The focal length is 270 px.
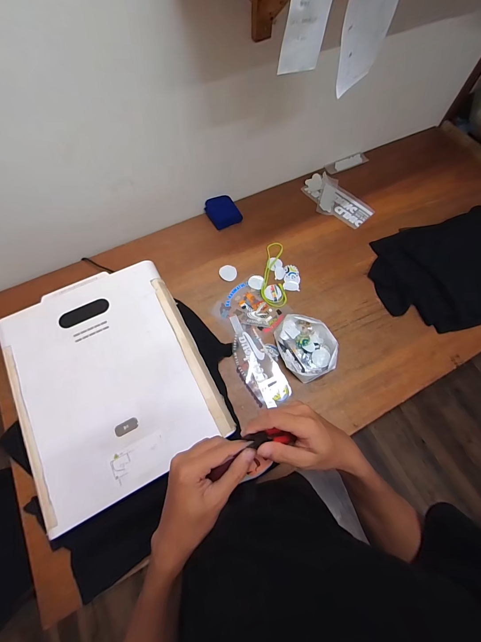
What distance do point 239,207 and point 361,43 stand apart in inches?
23.75

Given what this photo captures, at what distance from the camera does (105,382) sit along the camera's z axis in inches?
24.67

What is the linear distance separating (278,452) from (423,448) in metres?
1.62

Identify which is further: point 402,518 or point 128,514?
point 128,514

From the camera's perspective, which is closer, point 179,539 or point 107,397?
point 179,539

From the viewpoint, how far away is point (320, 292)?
0.94 m

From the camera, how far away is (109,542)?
57.0 centimetres

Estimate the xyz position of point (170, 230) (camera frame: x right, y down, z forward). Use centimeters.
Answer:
(-26.6, -34.3, 104.6)

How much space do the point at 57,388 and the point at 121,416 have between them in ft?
0.53

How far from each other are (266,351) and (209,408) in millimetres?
288

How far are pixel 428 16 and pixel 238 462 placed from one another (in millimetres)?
1476

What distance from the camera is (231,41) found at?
2.388 ft

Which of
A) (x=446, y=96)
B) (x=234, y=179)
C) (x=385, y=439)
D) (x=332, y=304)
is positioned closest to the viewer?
(x=332, y=304)

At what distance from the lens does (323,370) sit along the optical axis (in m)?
0.80

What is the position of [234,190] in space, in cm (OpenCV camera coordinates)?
(-2.4, -49.4, 104.3)

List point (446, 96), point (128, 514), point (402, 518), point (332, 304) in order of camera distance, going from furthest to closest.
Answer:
point (446, 96)
point (332, 304)
point (128, 514)
point (402, 518)

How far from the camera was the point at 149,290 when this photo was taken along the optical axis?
70.8 centimetres

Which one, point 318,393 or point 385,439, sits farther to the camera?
point 385,439

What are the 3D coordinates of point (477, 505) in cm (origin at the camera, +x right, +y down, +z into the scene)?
(121.0, 94.1, 140.1)

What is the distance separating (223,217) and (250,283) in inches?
10.94

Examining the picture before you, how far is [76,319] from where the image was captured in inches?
26.67

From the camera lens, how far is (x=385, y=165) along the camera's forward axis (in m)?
1.27

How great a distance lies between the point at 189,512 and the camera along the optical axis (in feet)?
0.89
